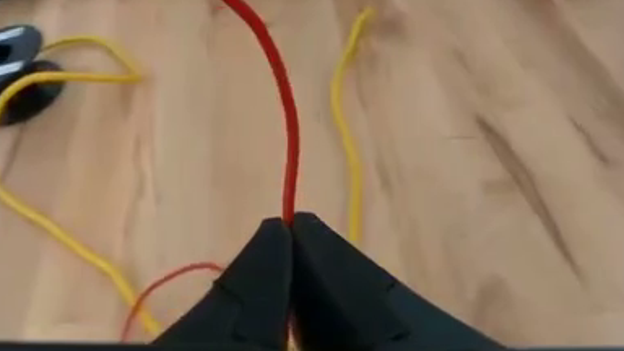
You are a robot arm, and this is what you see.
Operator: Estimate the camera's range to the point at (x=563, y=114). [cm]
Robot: 28.6 cm.
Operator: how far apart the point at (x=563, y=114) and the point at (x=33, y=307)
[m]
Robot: 0.282 m.
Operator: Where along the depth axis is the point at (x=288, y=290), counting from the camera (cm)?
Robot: 7.3 cm.
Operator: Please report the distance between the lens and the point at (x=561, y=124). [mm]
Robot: 282 mm.
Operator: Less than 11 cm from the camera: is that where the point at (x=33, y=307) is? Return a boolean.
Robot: False
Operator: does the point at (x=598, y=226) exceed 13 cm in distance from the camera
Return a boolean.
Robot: True
